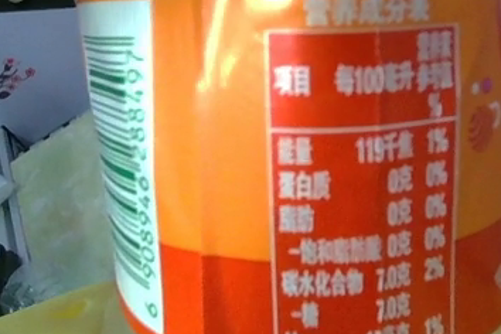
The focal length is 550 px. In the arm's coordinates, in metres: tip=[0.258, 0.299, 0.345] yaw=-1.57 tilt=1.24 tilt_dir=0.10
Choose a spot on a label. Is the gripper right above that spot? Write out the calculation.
Label: pixel (306, 149)
Where the gripper would land: (305, 308)
Gap right in the picture ≈ 0.014 m
Gap up in the picture ≈ -0.005 m, after correcting for the viewing angle (in raw pixels, the point is above the landing spot)
Picture right, in the arm's axes = (cos(yaw), sin(yaw)) = (cos(-1.57), sin(-1.57)) = (0.001, -1.000)
Picture up, in the arm's axes = (-sin(yaw), cos(yaw)) = (1.000, 0.001)
Move = gap right × picture right + gap up × picture up = 0.014 × (0.001, -1.000) + (-0.005) × (1.000, 0.001) = (-0.005, -0.014) m
New position = tip + move = (0.258, 0.299) + (-0.005, -0.014) = (0.253, 0.285) m
Length of the move = √((-0.005)² + (-0.014)²) = 0.015 m
Lined up (within 0.02 m)? 0.015 < 0.02, so yes
